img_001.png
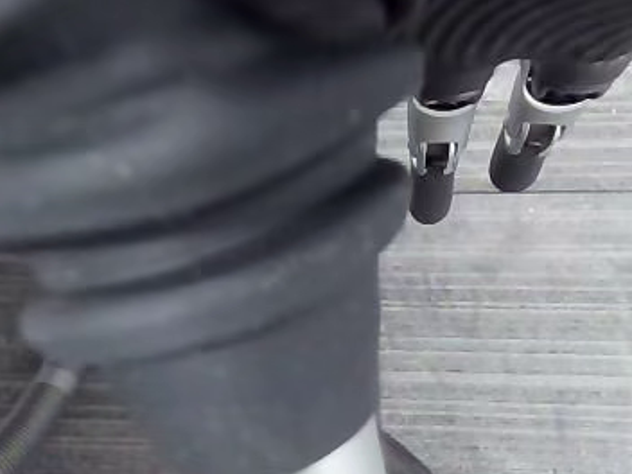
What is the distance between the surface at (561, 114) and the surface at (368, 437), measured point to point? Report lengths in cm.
10.5cm
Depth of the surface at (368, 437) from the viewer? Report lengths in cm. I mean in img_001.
6.4cm
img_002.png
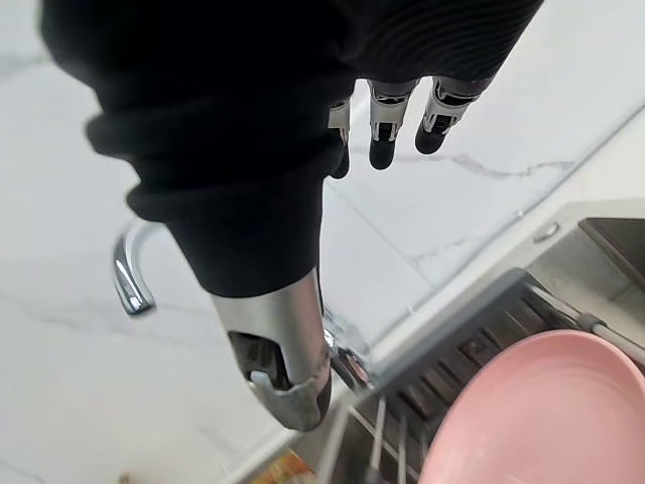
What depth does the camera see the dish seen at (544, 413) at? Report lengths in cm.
20.8cm
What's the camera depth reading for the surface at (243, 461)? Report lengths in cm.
49.9cm
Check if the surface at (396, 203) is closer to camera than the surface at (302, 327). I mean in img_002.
nope
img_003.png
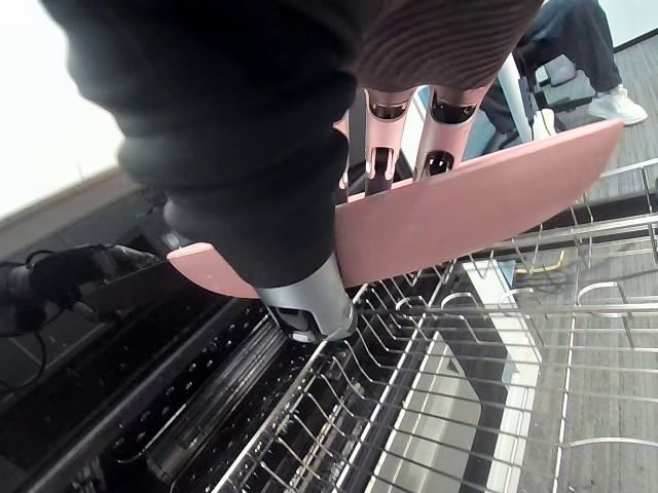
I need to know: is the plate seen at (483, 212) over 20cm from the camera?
nope
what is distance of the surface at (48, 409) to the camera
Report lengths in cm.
17.9cm
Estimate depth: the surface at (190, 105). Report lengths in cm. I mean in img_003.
4.3cm
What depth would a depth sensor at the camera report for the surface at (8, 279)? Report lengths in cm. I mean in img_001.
62.5cm
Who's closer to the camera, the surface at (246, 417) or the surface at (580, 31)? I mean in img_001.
the surface at (246, 417)
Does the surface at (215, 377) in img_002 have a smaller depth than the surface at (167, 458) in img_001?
nope
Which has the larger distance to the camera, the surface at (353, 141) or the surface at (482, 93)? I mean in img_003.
the surface at (353, 141)
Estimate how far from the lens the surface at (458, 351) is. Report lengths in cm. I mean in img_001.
56.9cm
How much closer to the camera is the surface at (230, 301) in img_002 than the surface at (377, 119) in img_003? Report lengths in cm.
5.3cm
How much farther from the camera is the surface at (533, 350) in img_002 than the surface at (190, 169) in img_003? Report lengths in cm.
17.1cm
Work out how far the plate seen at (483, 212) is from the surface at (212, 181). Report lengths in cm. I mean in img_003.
8.6cm
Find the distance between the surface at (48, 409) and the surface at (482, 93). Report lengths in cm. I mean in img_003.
26.4cm
